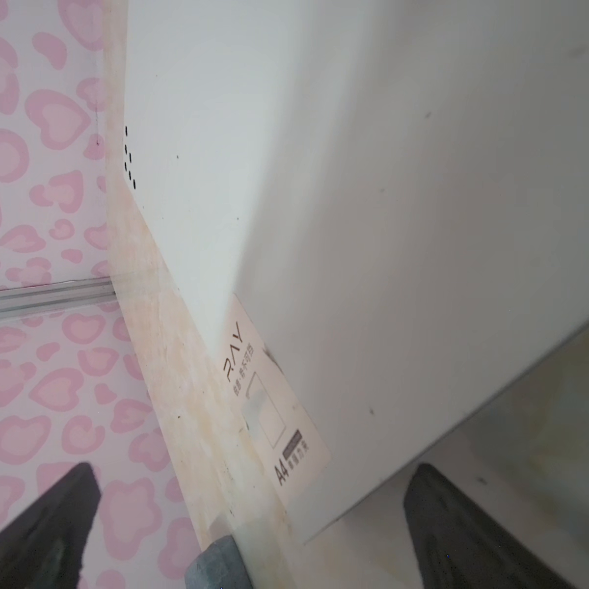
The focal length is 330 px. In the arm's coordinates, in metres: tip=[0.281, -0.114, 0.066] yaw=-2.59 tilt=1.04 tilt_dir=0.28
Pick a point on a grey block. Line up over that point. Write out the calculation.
Grey block: pixel (215, 571)
Where the gripper would land: (329, 443)
Error right in the image ≈ -0.112 m
Error up in the image ≈ -0.176 m
Image right, in the arm's axes = (cos(yaw), sin(yaw)) = (cos(-2.59), sin(-2.59)) = (-0.852, -0.524)
Image up, in the arm's axes = (-sin(yaw), cos(yaw)) = (0.524, -0.852)
Move = error right * image right + error up * image up = -0.112 * (-0.852, -0.524) + (-0.176) * (0.524, -0.852) = (0.003, 0.209) m
Target = tip + move = (0.281, -0.114) + (0.003, 0.209) = (0.284, 0.095) m
Distance to move = sqrt(0.003^2 + 0.209^2) = 0.209 m
Lined up to begin with (within 0.02 m)? 0.209 >= 0.02, so no
